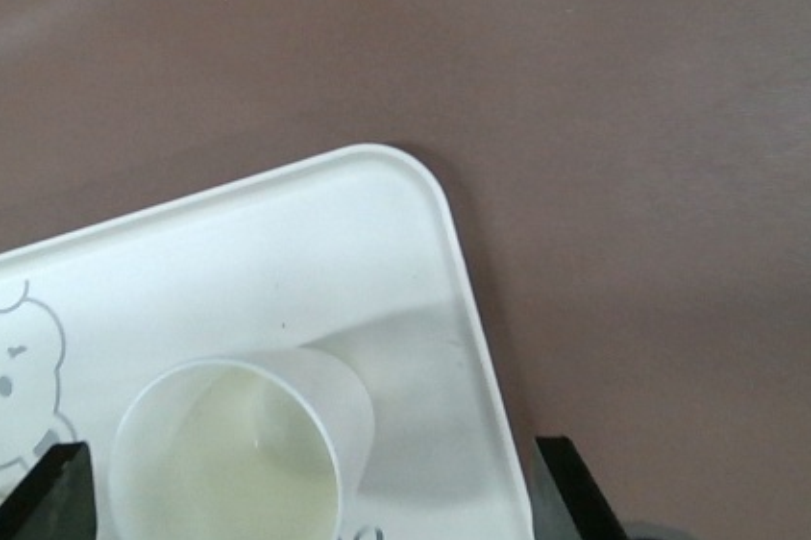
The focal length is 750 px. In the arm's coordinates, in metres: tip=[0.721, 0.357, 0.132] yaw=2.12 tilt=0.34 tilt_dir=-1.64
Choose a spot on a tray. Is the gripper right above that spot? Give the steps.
Tray: at (396, 239)
Going straight down, the gripper lands at: (425, 357)
Error right in the picture ≈ -0.010 m
Error up in the picture ≈ 0.046 m
Picture right, in the arm's axes = (cos(yaw), sin(yaw)) = (cos(2.12), sin(2.12)) = (-0.522, 0.853)
Picture up, in the arm's axes = (-sin(yaw), cos(yaw)) = (-0.853, -0.522)
Move = error right × picture right + error up × picture up = -0.010 × (-0.522, 0.853) + 0.046 × (-0.853, -0.522) = (-0.034, -0.033) m
Goal = tip + move = (0.721, 0.357) + (-0.034, -0.033) = (0.687, 0.324) m
Length of the move = √((-0.034)² + (-0.033)²) = 0.047 m
Lined up (within 0.02 m)? 0.047 ≥ 0.02, so no
